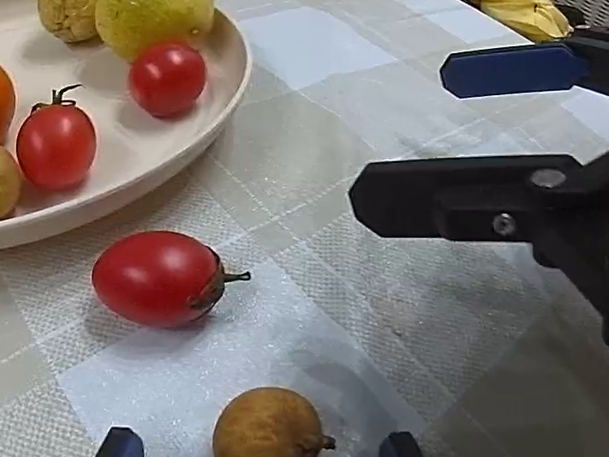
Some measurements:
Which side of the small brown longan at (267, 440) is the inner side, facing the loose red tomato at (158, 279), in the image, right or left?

left

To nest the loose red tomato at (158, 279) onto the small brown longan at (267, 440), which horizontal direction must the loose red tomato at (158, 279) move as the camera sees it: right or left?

right

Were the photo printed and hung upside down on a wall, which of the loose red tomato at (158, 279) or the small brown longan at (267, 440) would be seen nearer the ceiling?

the small brown longan

